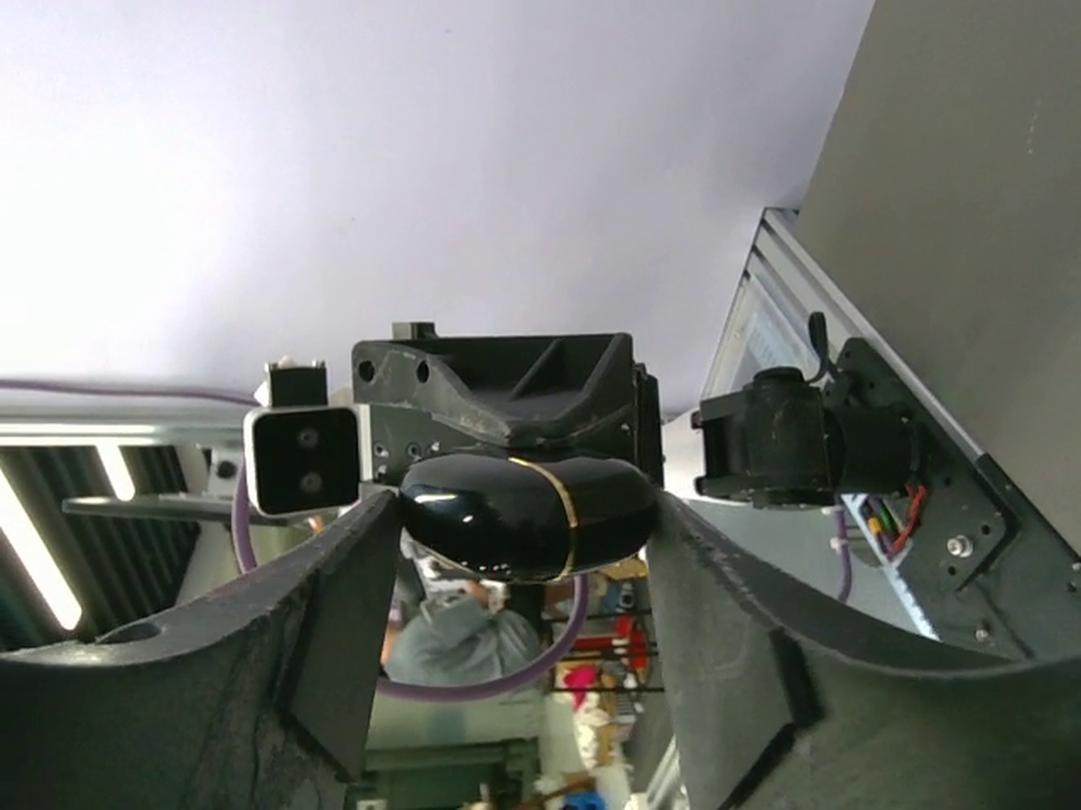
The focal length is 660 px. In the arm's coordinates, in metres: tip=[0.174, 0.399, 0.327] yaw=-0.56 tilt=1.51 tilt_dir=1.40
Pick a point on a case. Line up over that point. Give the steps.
Case: at (527, 512)
Spot straight below the gripper: right of the image
Error right in the image ≈ 0.028 m (measured in the arm's xy plane; from this camera angle, the point appears left of the landing spot)
Error up in the image ≈ -0.006 m
Image right, in the arm's axes = (cos(yaw), sin(yaw)) = (cos(-0.56), sin(-0.56)) = (0.847, -0.531)
Image up, in the arm's axes = (-sin(yaw), cos(yaw)) = (0.531, 0.847)
Move = error right · image right + error up · image up = 0.028 · (0.847, -0.531) + (-0.006) · (0.531, 0.847) = (0.021, -0.020) m
Goal = tip + move = (0.174, 0.399) + (0.021, -0.020) = (0.195, 0.379) m
Length of the move = √(0.021² + (-0.020)²) = 0.029 m
Lined up before the move (within 0.02 m)? 0.029 ≥ 0.02, so no
